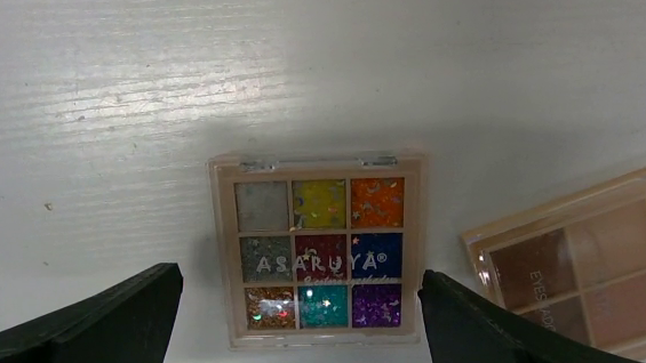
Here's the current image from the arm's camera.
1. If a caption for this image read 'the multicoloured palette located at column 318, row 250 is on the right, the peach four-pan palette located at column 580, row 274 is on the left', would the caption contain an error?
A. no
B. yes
B.
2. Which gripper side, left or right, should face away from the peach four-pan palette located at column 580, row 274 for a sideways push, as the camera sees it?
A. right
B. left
B.
